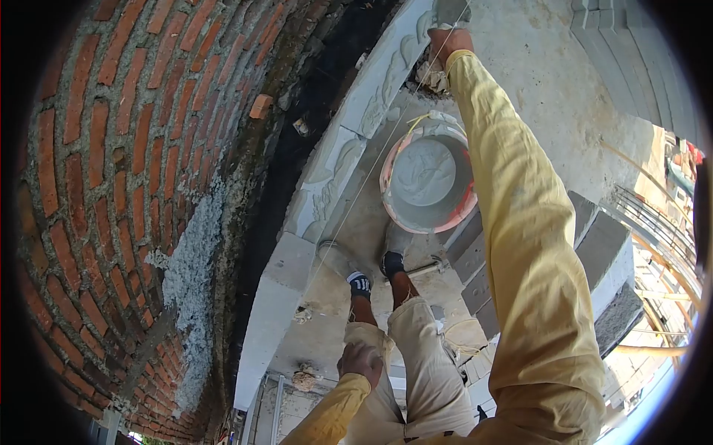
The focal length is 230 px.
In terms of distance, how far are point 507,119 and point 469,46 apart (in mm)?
191

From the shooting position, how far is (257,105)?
2.605ft

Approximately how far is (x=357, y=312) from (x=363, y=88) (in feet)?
2.116

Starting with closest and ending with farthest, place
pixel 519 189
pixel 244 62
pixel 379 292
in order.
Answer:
pixel 519 189
pixel 244 62
pixel 379 292

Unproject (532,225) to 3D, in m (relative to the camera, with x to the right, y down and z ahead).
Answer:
(0.144, 0.008, 0.154)

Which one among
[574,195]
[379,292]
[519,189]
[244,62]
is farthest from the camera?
[379,292]

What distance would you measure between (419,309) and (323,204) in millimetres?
380

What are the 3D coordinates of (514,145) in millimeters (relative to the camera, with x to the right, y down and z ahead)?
(148, -69, 179)

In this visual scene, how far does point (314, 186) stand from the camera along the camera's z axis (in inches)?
21.82

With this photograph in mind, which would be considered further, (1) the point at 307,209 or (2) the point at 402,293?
(2) the point at 402,293

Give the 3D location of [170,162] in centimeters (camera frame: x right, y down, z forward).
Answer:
(-52.5, -14.8, 44.8)

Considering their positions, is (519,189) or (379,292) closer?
(519,189)

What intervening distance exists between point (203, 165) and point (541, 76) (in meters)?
1.309

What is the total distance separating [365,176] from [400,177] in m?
0.141

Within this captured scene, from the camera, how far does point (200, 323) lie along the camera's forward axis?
1.063 meters

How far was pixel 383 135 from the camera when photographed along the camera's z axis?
2.303 ft

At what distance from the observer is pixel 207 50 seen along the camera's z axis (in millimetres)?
346

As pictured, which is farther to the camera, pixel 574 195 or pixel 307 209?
pixel 307 209

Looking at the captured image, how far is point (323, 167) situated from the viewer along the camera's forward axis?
20.98 inches

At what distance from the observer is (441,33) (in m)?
0.255

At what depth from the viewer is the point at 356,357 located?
49.3cm

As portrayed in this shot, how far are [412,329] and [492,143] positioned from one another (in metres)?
0.489

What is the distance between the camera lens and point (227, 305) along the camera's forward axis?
59.36 inches
